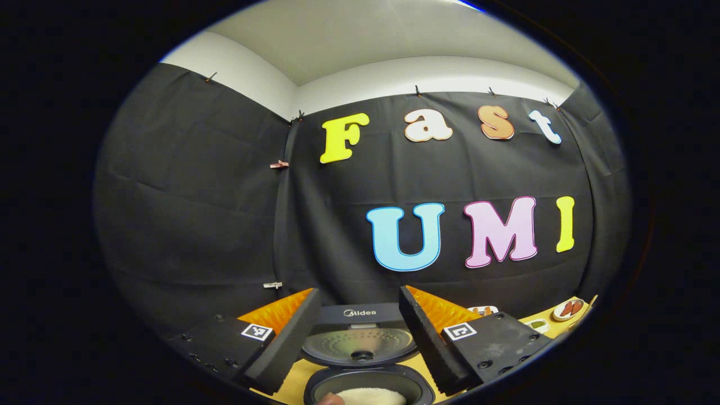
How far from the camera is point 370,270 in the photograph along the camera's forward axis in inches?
28.05

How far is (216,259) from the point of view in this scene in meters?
0.523

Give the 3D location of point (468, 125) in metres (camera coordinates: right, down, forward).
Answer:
(0.543, -0.456, 0.694)

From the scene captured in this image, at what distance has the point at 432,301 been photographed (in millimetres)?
104

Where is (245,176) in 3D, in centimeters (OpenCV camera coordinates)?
(-56.1, -16.5, 74.5)

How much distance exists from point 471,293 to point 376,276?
1.352ft

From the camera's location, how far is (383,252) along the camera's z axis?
71.9 centimetres

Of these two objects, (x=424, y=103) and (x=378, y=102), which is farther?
(x=378, y=102)

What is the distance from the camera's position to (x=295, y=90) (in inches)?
50.50

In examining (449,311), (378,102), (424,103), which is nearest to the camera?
(449,311)

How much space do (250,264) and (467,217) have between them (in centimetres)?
96.2

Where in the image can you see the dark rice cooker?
(368,382)

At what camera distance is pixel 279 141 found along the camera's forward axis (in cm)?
99.6

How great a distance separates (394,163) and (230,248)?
0.851 meters

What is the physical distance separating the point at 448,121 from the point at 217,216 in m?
1.190

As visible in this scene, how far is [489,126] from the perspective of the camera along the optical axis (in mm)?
627

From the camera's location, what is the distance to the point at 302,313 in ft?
0.308

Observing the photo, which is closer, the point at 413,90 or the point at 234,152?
the point at 234,152
